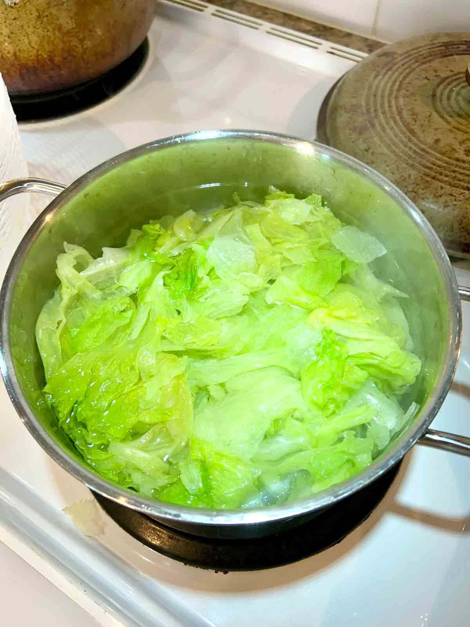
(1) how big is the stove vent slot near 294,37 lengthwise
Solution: 5.0 centimeters end to end.
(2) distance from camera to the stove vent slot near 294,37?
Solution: Approximately 73.2 centimeters.
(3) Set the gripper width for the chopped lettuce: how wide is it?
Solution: 22.1 centimeters, roughly.
